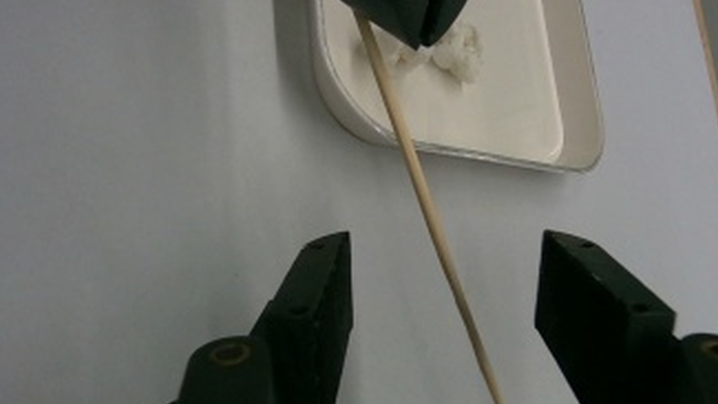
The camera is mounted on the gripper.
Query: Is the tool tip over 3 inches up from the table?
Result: No
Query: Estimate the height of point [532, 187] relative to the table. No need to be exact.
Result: Approx. 0 inches
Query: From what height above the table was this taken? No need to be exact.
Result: Approx. 5 inches
